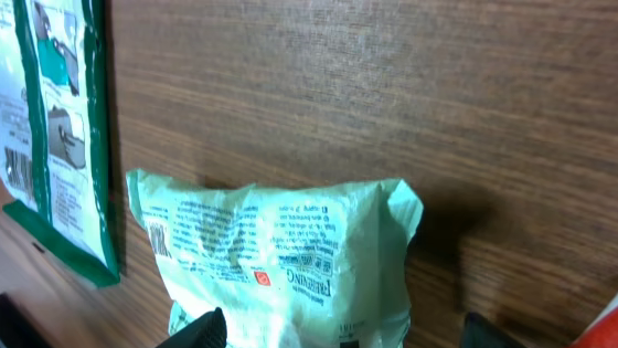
For alignment with the pale green packet at (x=286, y=255), how much vertical motion in the tool frame does the gripper need? Use centimeters. Number only. Positive means up. Answer: +1.8
How far apart are the jaw tips and the large green packet at (x=49, y=31)? Use centimeters. Number only. Answer: 21.0
Can you see if the pale green packet at (x=286, y=255) is left of the fingertips? Answer: yes
distance camera the pale green packet at (x=286, y=255)
Use centimeters. Number only. Answer: 9.4
